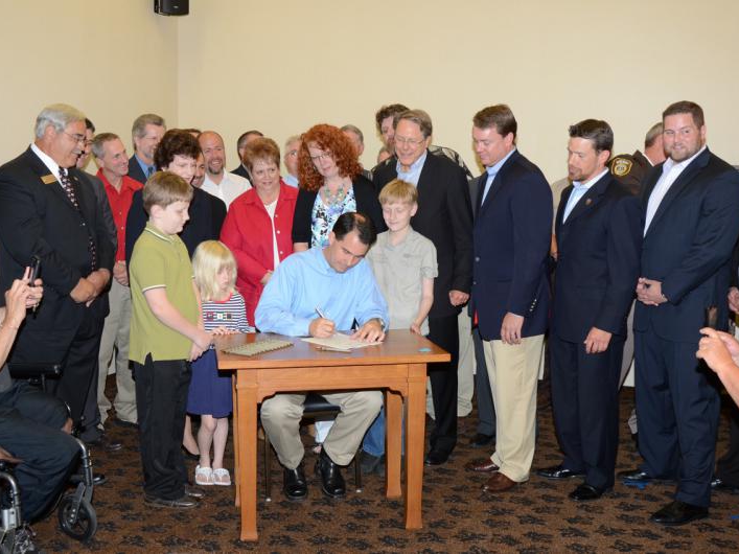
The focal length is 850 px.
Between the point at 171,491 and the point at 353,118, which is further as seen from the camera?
the point at 353,118

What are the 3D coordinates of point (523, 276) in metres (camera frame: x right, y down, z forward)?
(0.79, 0.00, 4.35)

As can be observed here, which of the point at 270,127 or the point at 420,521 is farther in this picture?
the point at 270,127

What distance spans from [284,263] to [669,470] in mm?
2392

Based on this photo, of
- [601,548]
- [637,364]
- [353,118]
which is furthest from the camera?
[353,118]

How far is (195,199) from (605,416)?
8.59 ft

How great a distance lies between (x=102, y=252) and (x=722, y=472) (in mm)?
3619

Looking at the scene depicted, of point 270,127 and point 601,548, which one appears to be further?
point 270,127

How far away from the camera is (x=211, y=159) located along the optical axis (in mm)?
6063

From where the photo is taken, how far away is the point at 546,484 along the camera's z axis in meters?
4.67

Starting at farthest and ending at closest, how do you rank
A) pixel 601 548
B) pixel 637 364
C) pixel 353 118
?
pixel 353 118
pixel 637 364
pixel 601 548

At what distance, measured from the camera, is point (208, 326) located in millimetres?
4502

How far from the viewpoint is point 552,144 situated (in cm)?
734

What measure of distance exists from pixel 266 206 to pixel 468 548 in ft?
7.70

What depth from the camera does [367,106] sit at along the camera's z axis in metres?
7.60

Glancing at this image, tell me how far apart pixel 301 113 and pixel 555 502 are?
4.53 m

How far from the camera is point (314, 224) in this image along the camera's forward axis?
4924 millimetres

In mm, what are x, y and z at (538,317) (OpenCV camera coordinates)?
(892, 212, 4479)

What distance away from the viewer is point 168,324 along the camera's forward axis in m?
3.96

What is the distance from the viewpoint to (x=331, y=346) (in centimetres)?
388

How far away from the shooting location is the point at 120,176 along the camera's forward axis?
18.9ft

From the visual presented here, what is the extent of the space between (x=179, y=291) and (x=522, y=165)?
1.89 meters

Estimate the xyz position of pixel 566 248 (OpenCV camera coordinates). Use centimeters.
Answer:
(103, -15, 446)
